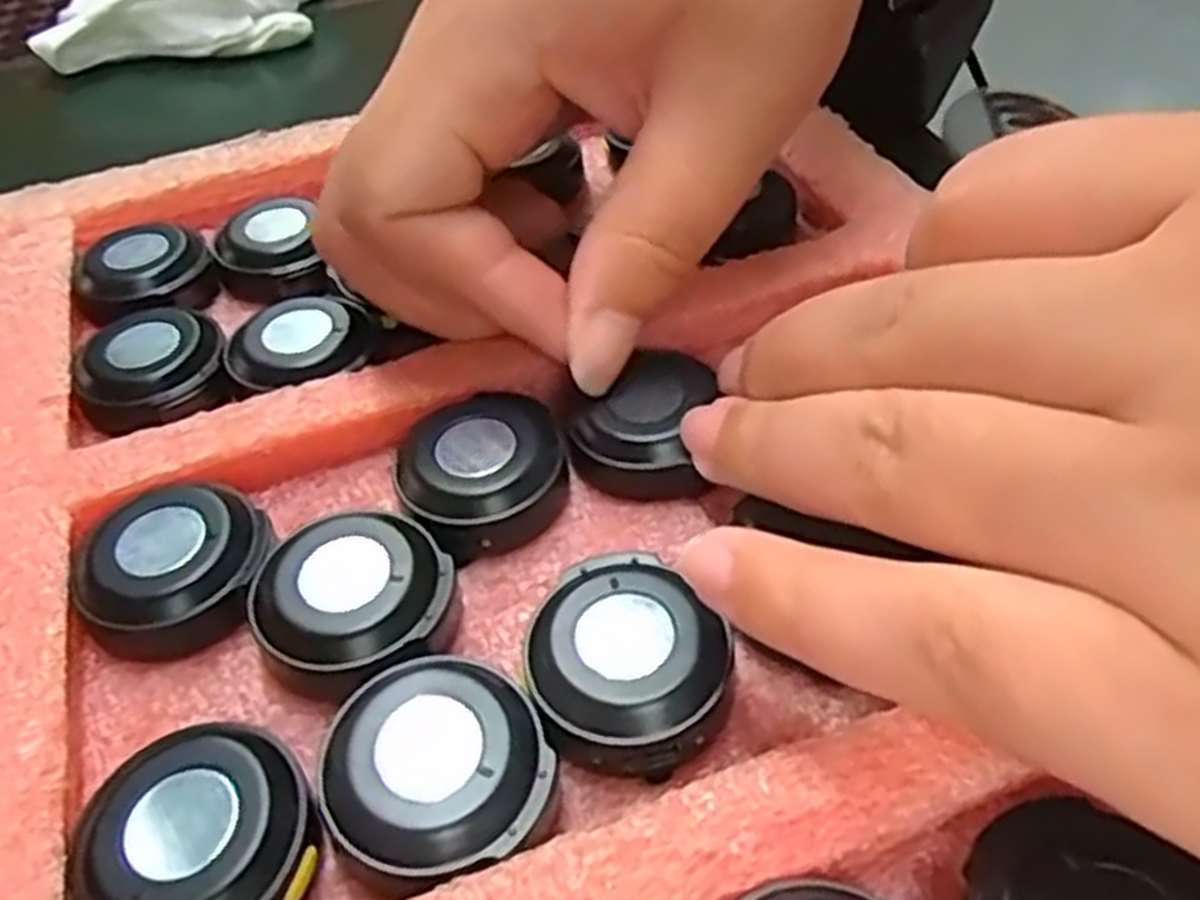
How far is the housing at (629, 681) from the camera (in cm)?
14.6
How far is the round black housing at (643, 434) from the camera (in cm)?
18.3
